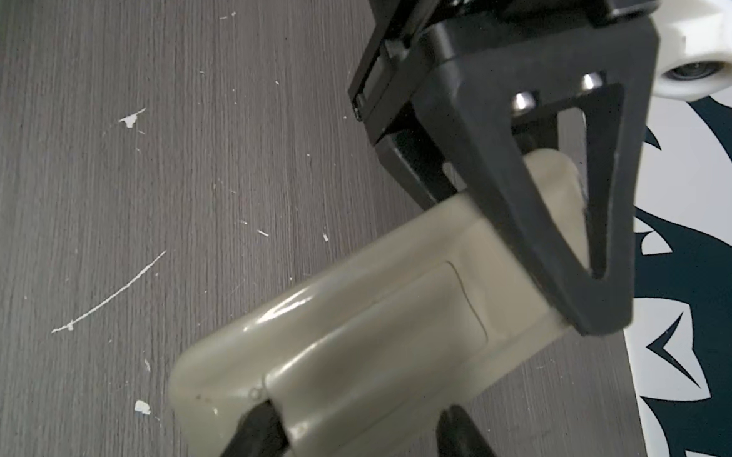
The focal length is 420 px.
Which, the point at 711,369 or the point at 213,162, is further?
the point at 711,369

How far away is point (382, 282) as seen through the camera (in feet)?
0.37

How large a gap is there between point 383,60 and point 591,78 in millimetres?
58

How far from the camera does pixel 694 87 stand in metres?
0.16

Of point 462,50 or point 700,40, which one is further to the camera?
point 700,40

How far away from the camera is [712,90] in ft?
0.52

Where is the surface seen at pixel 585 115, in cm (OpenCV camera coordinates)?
(6.4, -3.2, 12.2)

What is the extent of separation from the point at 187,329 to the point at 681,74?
319mm

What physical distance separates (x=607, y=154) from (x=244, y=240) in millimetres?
281

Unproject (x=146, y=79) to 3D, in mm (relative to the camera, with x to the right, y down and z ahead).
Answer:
(-174, -111, 319)

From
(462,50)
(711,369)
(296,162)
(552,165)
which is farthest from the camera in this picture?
(711,369)

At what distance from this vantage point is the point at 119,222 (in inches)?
11.70

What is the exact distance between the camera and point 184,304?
312 millimetres

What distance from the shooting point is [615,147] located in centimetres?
11.4

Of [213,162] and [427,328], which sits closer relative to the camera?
[427,328]

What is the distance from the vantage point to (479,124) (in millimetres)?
101

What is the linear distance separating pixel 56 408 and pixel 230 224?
0.499 feet

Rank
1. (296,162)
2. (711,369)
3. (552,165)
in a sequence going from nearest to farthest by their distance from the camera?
(552,165) → (296,162) → (711,369)

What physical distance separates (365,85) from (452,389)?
0.325ft

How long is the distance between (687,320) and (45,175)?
70.8cm

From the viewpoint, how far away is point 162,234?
0.31 meters

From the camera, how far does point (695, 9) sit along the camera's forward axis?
136mm

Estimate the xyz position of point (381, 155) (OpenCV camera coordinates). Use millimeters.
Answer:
(5, -26, 152)
